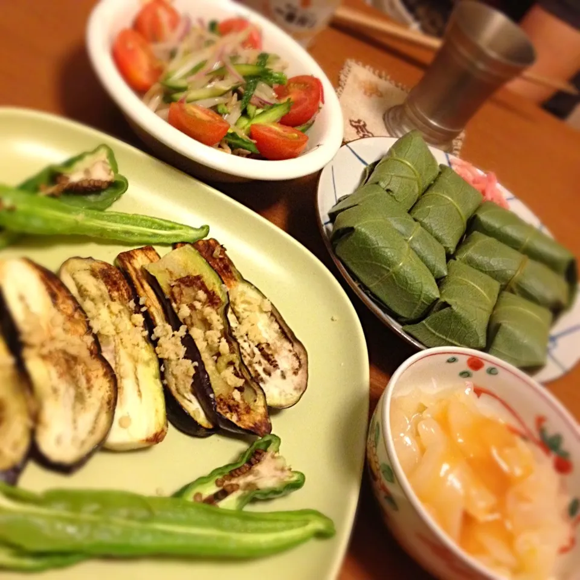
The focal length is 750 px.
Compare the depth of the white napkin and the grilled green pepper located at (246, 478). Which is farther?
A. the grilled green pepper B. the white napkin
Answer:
B
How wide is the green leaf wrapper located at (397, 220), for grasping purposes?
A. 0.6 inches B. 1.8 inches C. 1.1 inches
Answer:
B
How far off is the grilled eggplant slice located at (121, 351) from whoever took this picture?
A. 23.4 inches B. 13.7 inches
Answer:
B
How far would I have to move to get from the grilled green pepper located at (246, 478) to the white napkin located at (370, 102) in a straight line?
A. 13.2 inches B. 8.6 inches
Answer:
A
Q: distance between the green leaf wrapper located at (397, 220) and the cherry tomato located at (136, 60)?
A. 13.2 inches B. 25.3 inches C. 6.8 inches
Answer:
C
